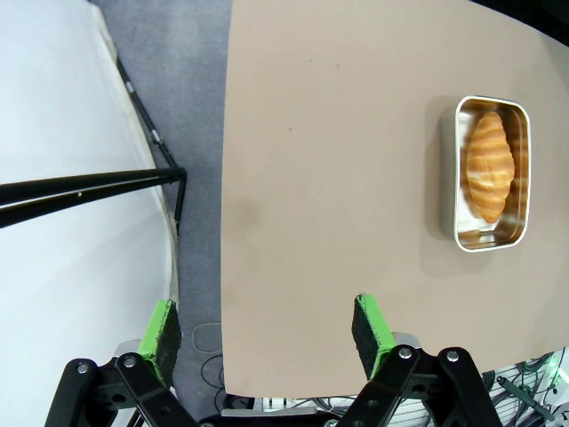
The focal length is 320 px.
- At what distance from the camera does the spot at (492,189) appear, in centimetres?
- 34.5 cm.
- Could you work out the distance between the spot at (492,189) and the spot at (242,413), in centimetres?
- 167.5 cm.
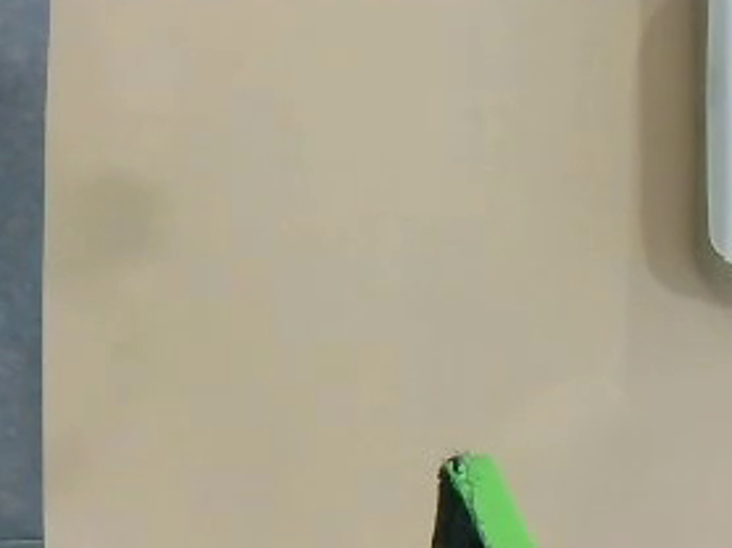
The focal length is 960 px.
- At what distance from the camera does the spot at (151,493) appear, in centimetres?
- 39.9 cm.
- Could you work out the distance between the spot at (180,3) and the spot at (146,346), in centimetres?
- 13.8 cm.
